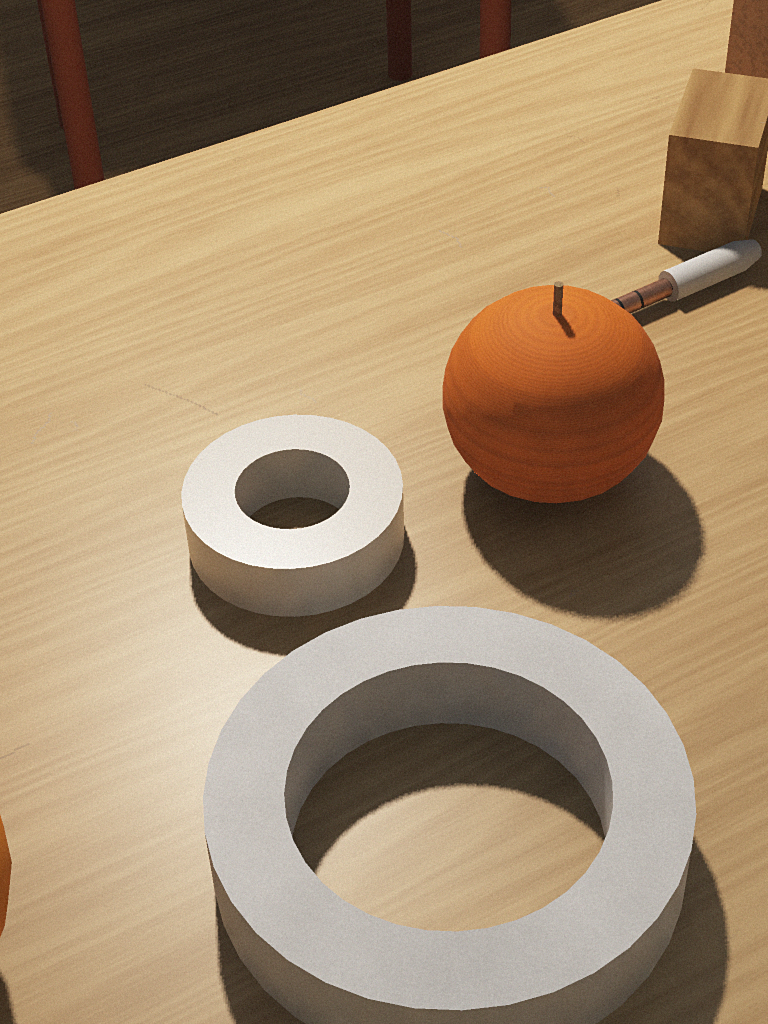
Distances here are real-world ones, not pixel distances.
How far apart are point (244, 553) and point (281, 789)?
0.082 metres

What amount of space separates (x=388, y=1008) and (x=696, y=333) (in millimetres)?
268

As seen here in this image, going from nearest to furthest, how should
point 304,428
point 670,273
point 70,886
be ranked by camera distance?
point 70,886
point 304,428
point 670,273

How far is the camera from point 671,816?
1.302 ft

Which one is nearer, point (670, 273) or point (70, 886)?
point (70, 886)

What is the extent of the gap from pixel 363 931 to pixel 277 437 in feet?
0.548

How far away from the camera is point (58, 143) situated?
1937 mm

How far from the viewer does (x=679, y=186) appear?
1.880 ft

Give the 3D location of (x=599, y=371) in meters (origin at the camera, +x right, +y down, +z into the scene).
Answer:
(0.057, -0.037, 0.465)

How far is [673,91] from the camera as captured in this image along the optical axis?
2.163ft

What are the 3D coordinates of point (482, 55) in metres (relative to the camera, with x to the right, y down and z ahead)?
(0.089, -0.413, 1.581)

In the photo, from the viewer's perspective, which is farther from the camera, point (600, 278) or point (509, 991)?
point (600, 278)

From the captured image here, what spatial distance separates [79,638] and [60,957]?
0.321ft

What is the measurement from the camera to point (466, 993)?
367mm

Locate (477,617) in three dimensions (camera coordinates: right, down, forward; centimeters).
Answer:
(2.4, 2.7, 44.1)

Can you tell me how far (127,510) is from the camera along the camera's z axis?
507 mm

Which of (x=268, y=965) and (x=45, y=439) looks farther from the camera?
(x=45, y=439)

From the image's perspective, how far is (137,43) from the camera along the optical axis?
6.845 feet

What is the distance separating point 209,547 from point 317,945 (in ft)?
0.425

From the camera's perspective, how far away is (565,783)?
1.423 ft

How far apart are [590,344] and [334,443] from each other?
79mm

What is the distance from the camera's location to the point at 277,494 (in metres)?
0.506

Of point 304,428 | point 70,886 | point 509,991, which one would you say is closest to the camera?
point 509,991
